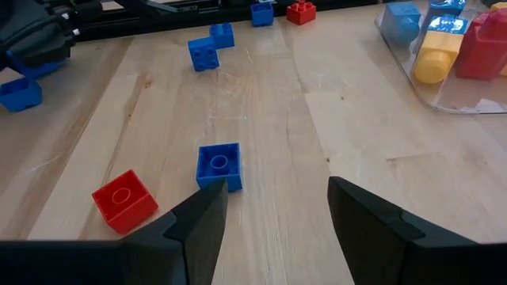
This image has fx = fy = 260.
Per the end effector's camera, does it need to go up or down to point at the red block at (123, 200)?
=> down
Measure the gap from the fingertips to the small blue block at (218, 165). In centimetres, please.
=> 10
By how much should the gripper move forward to bring its tips level with the red block at (123, 200)? In centimetres, please.
=> 6
Left or right of the gripper: the red block at (123, 200)?
=> left
